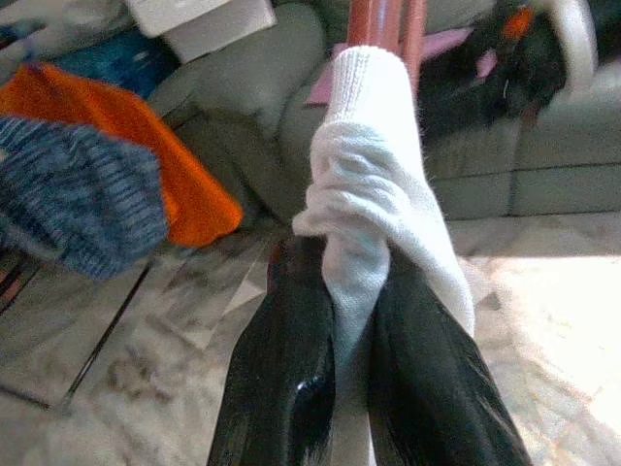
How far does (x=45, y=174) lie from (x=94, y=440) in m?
0.684

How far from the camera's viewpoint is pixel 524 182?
3.102 feet

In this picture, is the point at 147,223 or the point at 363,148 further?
the point at 147,223

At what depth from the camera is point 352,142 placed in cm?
7.4

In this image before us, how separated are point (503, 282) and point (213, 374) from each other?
767mm

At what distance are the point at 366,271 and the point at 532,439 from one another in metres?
0.881

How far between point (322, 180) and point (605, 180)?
3.486 ft

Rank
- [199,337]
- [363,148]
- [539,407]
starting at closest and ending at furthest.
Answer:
[363,148] < [539,407] < [199,337]

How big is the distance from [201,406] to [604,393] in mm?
874

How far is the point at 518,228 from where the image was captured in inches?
41.25

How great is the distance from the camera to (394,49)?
0.099 m

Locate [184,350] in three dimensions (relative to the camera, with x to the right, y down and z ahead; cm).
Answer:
(-35.9, 32.9, 109.6)

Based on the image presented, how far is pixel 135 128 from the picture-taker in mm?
871

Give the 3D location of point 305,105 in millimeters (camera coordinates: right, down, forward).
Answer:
(-21, -312, 960)

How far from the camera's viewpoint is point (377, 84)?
8.2 centimetres

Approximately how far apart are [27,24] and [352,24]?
0.985m

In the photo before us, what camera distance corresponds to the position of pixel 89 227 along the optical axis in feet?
2.642

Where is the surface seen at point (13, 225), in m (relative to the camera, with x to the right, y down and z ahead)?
(-0.572, -0.014, 0.744)

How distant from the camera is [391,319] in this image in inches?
2.50

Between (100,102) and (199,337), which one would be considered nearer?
(100,102)

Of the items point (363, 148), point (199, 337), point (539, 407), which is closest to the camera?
point (363, 148)

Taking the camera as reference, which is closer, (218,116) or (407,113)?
(407,113)

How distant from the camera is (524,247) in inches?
39.70
